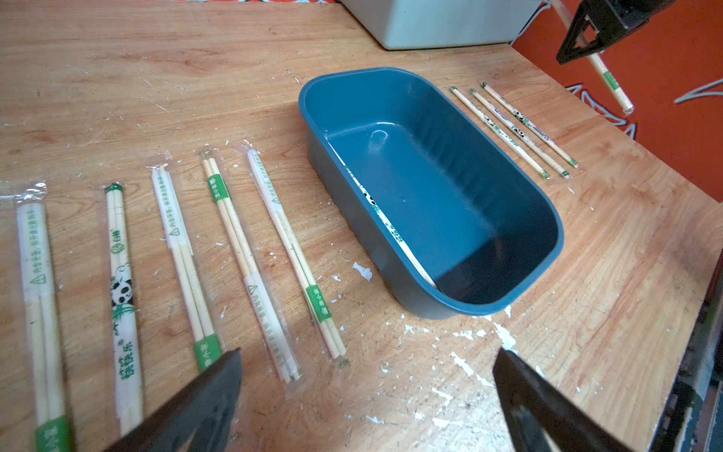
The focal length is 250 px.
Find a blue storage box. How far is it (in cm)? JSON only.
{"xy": [475, 219], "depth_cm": 28.0}
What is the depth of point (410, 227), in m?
0.254
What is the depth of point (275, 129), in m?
0.286
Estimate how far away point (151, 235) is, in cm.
19.7
